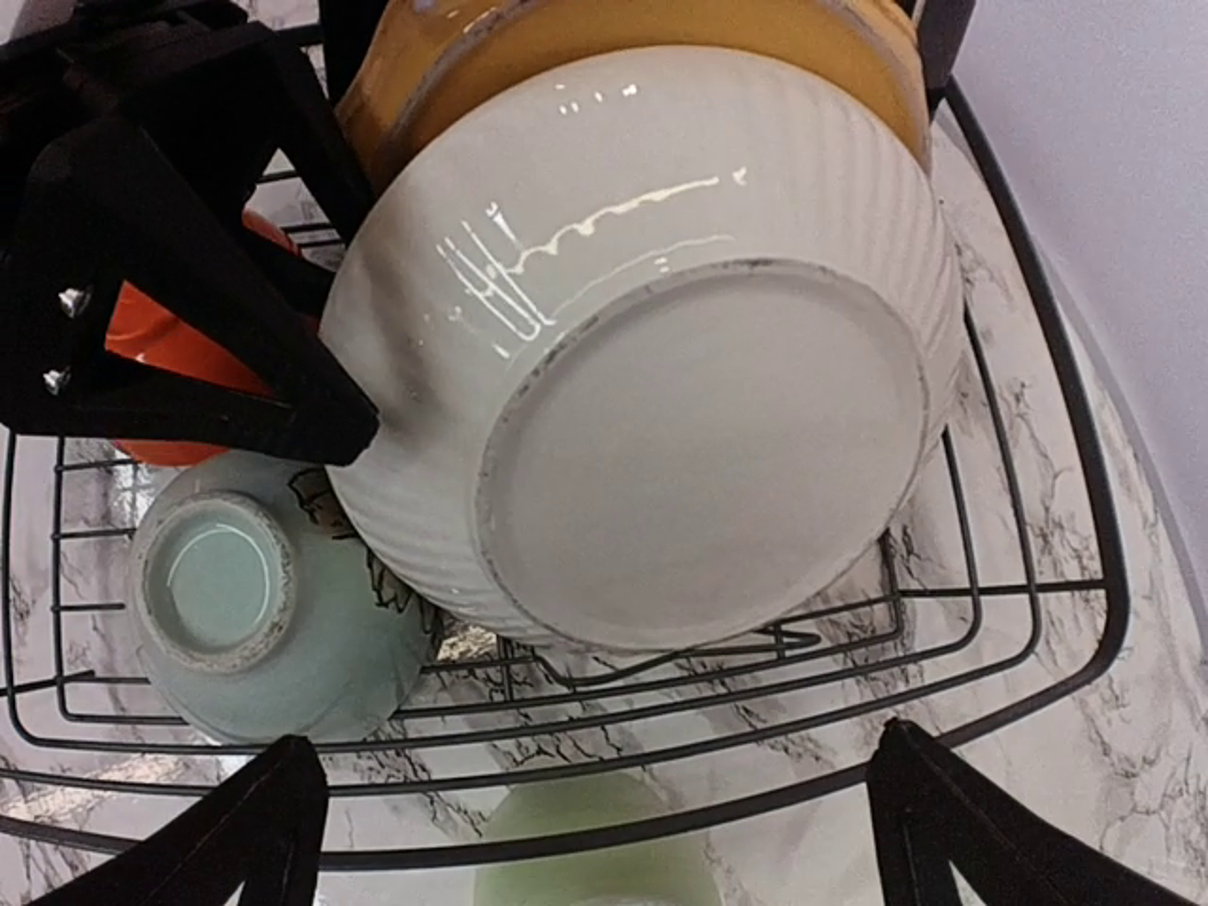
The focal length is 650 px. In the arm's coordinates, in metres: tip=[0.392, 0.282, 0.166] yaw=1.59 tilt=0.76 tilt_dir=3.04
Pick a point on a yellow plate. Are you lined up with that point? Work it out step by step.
Yellow plate: at (442, 57)
Spot straight below the gripper: (550, 694)
Offset right in the image ≈ -0.034 m
Offset up in the image ≈ 0.139 m
Image right, in the arm's axes = (cos(yaw), sin(yaw)) = (cos(1.59), sin(1.59)) = (-0.019, 1.000)
Image up, in the arm's axes = (-sin(yaw), cos(yaw)) = (-1.000, -0.019)
Move = offset right × image right + offset up × image up = -0.034 × (-0.019, 1.000) + 0.139 × (-1.000, -0.019) = (-0.138, -0.037) m
New position = tip + move = (0.392, 0.282) + (-0.138, -0.037) = (0.254, 0.245) m
Length of the move = √((-0.138)² + (-0.037)²) = 0.143 m
Lined up (within 0.02 m)? 0.143 ≥ 0.02, so no
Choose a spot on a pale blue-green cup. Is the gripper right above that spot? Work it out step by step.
Pale blue-green cup: at (278, 631)
Spot straight below the gripper: (550, 694)
Offset right in the image ≈ -0.081 m
Offset up in the image ≈ 0.021 m
Image right, in the arm's axes = (cos(yaw), sin(yaw)) = (cos(1.59), sin(1.59)) = (-0.019, 1.000)
Image up, in the arm's axes = (-sin(yaw), cos(yaw)) = (-1.000, -0.019)
Move = offset right × image right + offset up × image up = -0.081 × (-0.019, 1.000) + 0.021 × (-1.000, -0.019) = (-0.019, -0.081) m
New position = tip + move = (0.392, 0.282) + (-0.019, -0.081) = (0.373, 0.201) m
Length of the move = √((-0.019)² + (-0.081)²) = 0.083 m
Lined up (within 0.02 m)? 0.083 ≥ 0.02, so no
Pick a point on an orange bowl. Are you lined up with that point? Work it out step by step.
Orange bowl: at (148, 335)
Spot straight below the gripper: (550, 694)
Offset right in the image ≈ -0.144 m
Offset up in the image ≈ 0.113 m
Image right, in the arm's axes = (cos(yaw), sin(yaw)) = (cos(1.59), sin(1.59)) = (-0.019, 1.000)
Image up, in the arm's axes = (-sin(yaw), cos(yaw)) = (-1.000, -0.019)
Move = offset right × image right + offset up × image up = -0.144 × (-0.019, 1.000) + 0.113 × (-1.000, -0.019) = (-0.110, -0.146) m
New position = tip + move = (0.392, 0.282) + (-0.110, -0.146) = (0.282, 0.136) m
Length of the move = √((-0.110)² + (-0.146)²) = 0.183 m
Lined up (within 0.02 m)? 0.183 ≥ 0.02, so no
